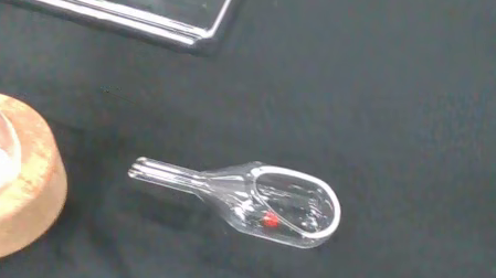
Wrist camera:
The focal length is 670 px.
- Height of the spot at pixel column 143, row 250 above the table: 0.0 cm
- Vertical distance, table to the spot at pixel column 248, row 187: 2.4 cm
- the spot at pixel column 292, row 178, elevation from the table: 2.2 cm
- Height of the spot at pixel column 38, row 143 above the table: 3.0 cm
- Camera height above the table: 29.2 cm
